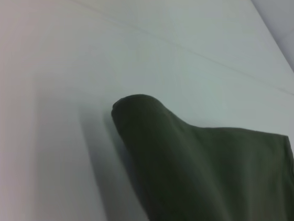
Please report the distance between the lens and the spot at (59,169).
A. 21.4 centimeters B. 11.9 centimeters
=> A
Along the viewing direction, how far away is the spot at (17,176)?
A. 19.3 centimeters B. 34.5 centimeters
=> A
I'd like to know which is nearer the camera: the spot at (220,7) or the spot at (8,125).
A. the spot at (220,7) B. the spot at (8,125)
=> B
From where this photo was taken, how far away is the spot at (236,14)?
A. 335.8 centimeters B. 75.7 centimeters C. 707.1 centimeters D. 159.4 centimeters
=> B
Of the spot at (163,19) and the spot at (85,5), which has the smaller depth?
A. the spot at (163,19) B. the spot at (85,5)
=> B
